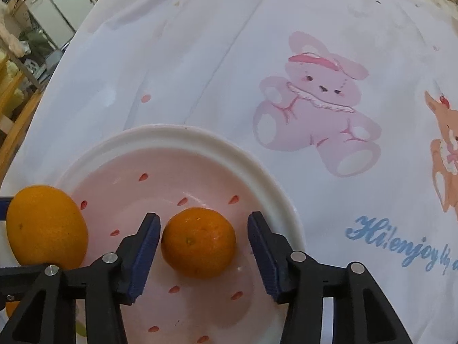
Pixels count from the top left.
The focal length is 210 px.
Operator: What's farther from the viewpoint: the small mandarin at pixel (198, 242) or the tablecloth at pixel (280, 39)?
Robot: The tablecloth.
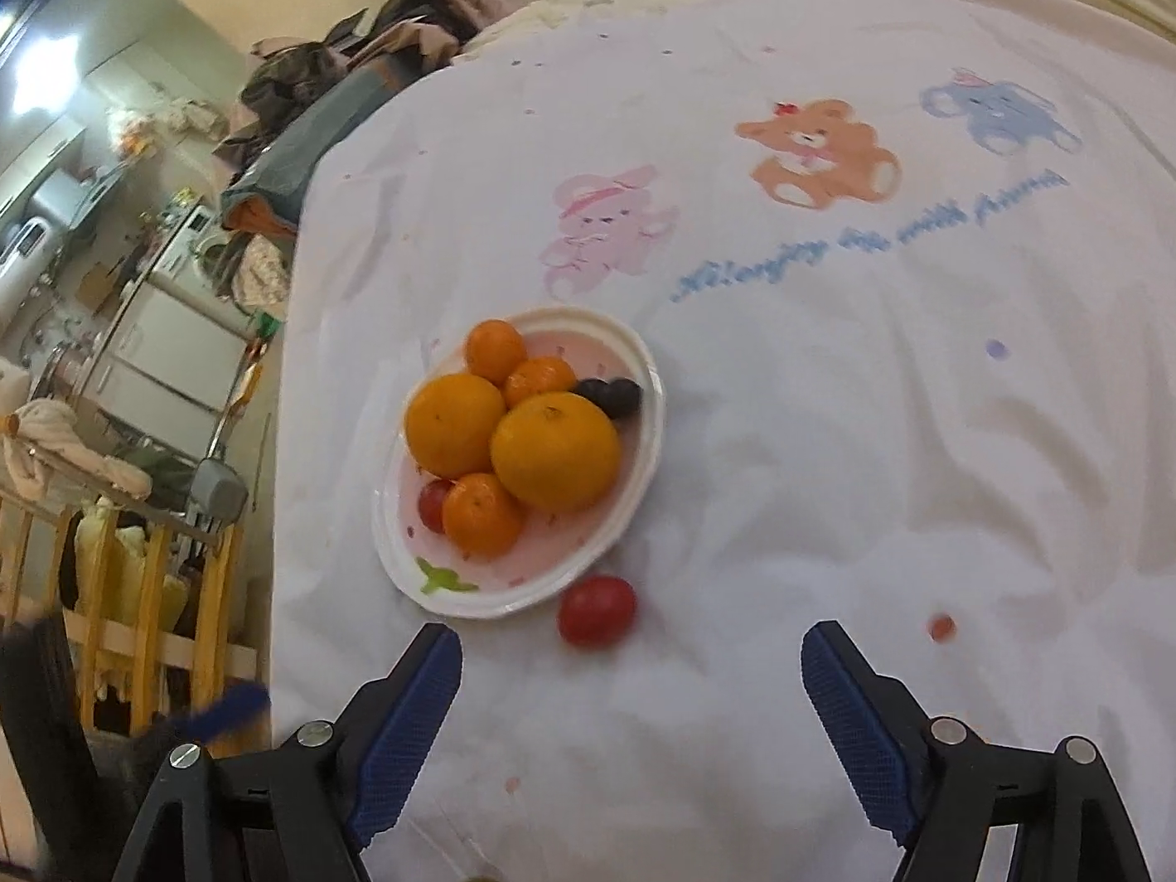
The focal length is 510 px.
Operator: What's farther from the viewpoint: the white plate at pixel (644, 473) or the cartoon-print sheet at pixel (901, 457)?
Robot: The white plate.
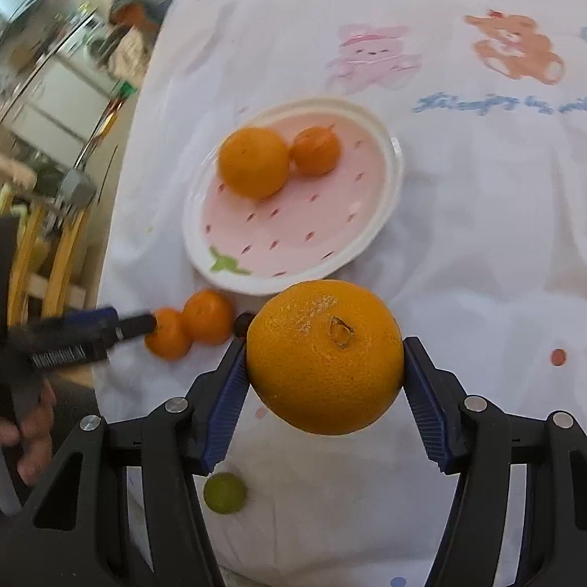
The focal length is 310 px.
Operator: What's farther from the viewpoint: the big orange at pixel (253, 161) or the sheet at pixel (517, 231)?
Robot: The big orange.
